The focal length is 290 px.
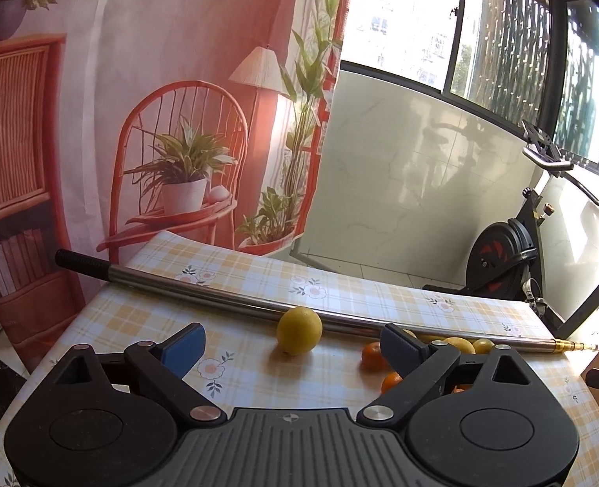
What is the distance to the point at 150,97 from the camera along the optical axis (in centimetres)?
49.1

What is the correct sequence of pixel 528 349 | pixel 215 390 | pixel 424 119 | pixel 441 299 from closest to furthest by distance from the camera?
pixel 215 390 < pixel 528 349 < pixel 441 299 < pixel 424 119

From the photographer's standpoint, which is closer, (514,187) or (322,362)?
(322,362)

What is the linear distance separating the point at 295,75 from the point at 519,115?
1.475 metres

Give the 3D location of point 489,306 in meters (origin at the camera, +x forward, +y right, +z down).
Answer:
(0.551, 0.431, 0.137)

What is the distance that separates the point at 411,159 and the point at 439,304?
1.038 metres

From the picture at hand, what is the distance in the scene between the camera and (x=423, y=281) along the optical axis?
1.597 metres

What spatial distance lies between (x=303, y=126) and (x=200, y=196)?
49.9 cm

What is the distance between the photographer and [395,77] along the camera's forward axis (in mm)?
1242

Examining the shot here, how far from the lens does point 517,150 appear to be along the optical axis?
1.272 metres

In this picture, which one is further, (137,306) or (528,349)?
(528,349)

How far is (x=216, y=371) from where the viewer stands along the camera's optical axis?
30.3 cm

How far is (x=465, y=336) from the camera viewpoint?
401 millimetres

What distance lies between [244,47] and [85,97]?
430mm

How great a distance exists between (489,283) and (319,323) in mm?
1243

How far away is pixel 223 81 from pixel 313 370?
66.8cm

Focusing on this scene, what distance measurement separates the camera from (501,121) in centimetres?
123.9

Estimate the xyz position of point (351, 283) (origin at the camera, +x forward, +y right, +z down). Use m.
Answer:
(0.539, 0.098, 0.073)

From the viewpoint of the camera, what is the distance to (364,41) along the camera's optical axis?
1.204 m

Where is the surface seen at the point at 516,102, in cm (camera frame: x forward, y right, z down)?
(128.2, 134.8, -89.3)

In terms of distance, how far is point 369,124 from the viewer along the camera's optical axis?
1.297 metres

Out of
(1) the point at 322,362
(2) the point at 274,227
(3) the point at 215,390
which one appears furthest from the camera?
(2) the point at 274,227

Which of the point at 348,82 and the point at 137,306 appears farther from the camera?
the point at 348,82
